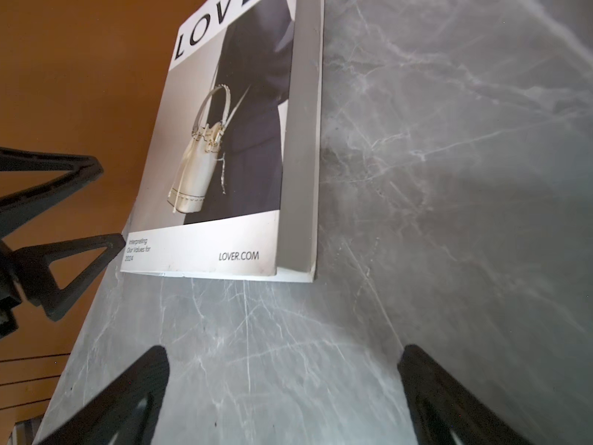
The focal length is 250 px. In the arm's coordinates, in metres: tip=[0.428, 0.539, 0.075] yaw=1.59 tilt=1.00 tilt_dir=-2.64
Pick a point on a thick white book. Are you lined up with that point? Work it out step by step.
Thick white book: at (223, 215)
Going straight down, the gripper lands at: (340, 346)
Gap right in the picture ≈ -0.053 m
Gap up in the picture ≈ 0.070 m
Picture right, in the arm's axes = (cos(yaw), sin(yaw)) = (cos(1.59), sin(1.59)) = (-0.019, 1.000)
Picture up, in the arm's axes = (-sin(yaw), cos(yaw)) = (-1.000, -0.019)
Move = gap right × picture right + gap up × picture up = -0.053 × (-0.019, 1.000) + 0.070 × (-1.000, -0.019) = (-0.069, -0.054) m
Target = tip + move = (0.428, 0.539) + (-0.069, -0.054) = (0.359, 0.485) m
Distance to move = √((-0.069)² + (-0.054)²) = 0.088 m
Lined up (within 0.02 m)? 0.088 ≥ 0.02, so no
